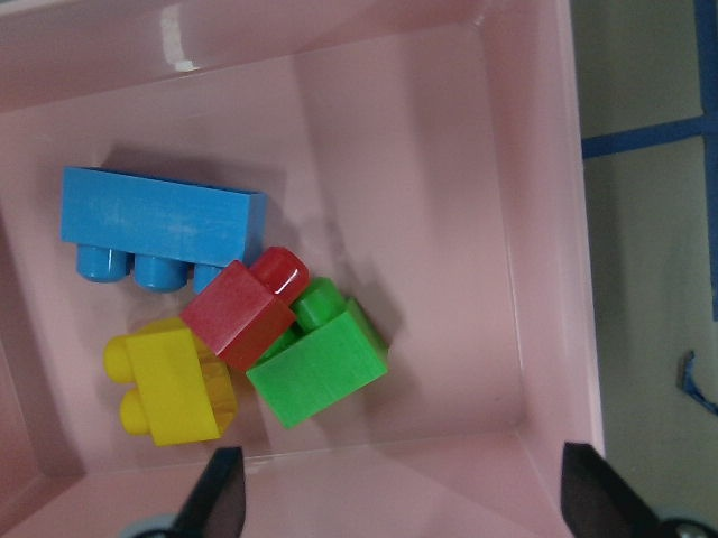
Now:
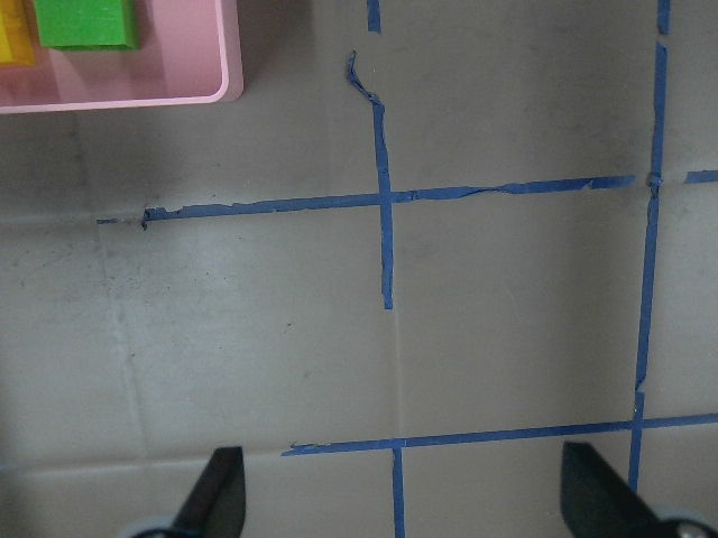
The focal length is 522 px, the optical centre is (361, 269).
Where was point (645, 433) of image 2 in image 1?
out of view
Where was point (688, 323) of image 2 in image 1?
out of view
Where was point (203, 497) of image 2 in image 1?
on the gripper
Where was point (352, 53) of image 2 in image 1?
[690, 354]
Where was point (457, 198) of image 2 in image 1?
out of view
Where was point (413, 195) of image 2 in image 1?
out of view
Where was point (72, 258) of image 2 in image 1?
out of view
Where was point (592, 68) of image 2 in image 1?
out of view
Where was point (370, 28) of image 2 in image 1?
[717, 316]
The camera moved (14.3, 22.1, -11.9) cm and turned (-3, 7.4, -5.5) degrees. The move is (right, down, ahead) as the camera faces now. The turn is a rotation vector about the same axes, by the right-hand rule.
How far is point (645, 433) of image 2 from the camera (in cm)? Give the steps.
Match in image 1: out of view, so can't triangulate
Depth by eye ≈ 51.8 cm
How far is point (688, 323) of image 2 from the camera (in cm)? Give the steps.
Match in image 1: out of view, so can't triangulate
Depth by eye ≈ 49.1 cm
